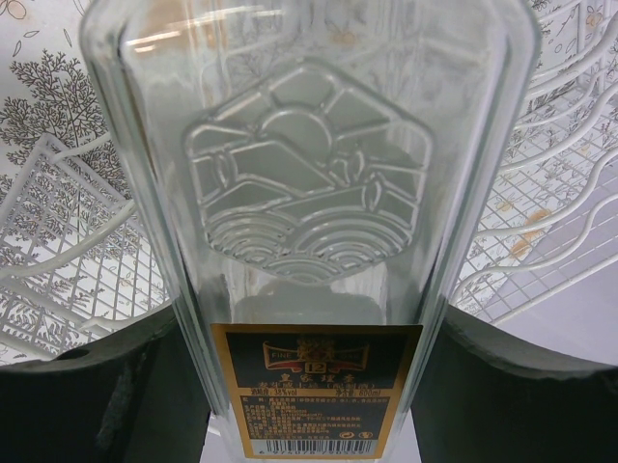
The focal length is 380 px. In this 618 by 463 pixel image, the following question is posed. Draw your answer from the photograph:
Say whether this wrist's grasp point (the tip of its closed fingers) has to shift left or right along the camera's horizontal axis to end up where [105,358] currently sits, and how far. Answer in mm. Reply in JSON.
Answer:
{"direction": "left", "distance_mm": 37}

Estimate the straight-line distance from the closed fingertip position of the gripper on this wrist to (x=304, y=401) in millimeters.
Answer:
64

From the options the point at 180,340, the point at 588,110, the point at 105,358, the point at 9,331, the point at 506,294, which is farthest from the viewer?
the point at 506,294

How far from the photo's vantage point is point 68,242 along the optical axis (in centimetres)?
28.7

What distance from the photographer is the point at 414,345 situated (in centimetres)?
7.7

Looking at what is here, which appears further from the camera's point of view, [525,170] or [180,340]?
[525,170]

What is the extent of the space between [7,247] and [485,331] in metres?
0.33

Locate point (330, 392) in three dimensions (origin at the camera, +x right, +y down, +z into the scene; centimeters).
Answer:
(0.4, 3.6, 8.6)

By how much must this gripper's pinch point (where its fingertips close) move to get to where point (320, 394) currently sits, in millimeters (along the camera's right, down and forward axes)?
(3, 17, -63)

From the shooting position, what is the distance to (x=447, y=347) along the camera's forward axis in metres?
0.09

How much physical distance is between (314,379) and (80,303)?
317mm

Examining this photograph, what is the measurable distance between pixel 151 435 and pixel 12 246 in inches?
10.88

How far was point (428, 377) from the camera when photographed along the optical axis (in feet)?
0.33

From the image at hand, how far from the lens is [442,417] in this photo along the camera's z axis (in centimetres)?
8.9

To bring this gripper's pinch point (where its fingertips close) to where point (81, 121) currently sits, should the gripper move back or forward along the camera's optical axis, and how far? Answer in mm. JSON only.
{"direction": "forward", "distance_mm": 87}

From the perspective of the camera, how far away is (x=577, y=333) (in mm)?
411

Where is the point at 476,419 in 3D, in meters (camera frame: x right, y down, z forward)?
(0.031, 0.035, 0.070)

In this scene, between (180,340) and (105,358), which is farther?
(180,340)

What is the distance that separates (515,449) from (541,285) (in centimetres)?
46.4

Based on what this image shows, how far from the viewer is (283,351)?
0.08m

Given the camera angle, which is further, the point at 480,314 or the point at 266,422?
the point at 480,314

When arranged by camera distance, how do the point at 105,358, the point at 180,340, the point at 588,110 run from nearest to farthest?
1. the point at 105,358
2. the point at 180,340
3. the point at 588,110

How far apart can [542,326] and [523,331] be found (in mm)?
26

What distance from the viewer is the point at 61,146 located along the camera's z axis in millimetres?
242

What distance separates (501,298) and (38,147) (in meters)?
0.52

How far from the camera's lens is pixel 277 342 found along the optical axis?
0.252ft

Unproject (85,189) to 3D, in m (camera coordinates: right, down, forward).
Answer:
(-0.160, -0.032, 0.264)
